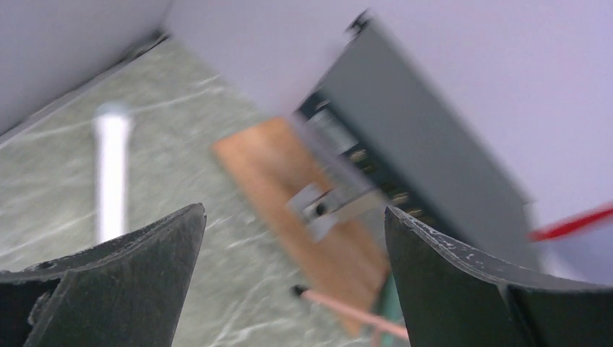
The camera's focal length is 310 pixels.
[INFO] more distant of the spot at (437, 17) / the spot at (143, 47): The spot at (143, 47)
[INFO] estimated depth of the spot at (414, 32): 536 mm
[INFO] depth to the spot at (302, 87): 673 mm
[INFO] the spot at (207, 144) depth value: 578 mm
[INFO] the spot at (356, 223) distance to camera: 724 mm
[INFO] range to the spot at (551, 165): 636 mm
